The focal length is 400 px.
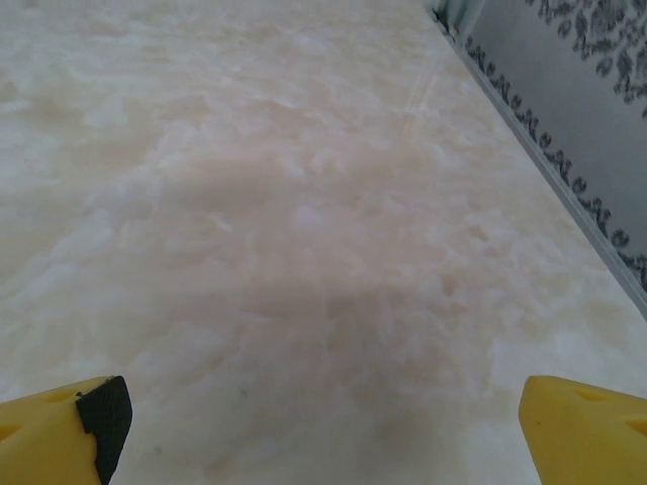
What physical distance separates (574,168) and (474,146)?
0.121 meters

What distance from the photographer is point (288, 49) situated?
339 millimetres

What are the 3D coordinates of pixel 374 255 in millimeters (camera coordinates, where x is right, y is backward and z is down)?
(29, -229, 5)

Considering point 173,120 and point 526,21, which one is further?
point 526,21

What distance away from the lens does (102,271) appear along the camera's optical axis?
19.7 centimetres

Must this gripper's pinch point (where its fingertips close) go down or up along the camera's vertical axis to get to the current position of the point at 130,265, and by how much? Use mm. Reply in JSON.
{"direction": "up", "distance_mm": 26}

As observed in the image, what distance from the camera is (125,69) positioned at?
0.948 feet

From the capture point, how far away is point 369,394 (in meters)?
0.184

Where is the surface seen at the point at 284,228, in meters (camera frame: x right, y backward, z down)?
(-0.023, -0.230, -0.010)

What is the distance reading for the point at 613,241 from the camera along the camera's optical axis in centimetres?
32.5

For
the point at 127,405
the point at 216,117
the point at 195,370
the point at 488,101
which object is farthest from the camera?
the point at 488,101

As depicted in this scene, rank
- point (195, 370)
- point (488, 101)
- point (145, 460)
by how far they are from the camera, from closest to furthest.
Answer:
point (145, 460) → point (195, 370) → point (488, 101)

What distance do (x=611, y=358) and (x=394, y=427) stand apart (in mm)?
133

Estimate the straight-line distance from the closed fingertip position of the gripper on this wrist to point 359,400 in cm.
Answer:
9.6

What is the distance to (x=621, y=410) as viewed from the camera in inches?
2.82

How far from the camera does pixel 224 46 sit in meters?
0.326

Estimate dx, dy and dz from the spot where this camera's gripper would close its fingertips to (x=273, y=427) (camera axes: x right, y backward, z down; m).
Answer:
(-0.022, -0.076, 0.042)

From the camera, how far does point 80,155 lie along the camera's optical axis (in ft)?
0.777

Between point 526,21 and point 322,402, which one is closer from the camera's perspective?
point 322,402

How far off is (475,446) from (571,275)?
0.130 meters

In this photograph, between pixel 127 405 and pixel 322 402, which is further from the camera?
pixel 322 402

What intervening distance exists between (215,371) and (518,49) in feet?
1.390

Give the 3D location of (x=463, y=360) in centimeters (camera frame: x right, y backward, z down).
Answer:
(7.1, -20.1, 5.8)

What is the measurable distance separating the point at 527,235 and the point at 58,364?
269 millimetres

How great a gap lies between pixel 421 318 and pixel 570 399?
0.134 metres

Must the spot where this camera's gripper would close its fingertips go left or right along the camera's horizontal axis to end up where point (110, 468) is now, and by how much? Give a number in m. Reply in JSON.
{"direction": "left", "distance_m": 0.047}

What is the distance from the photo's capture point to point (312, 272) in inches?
8.52
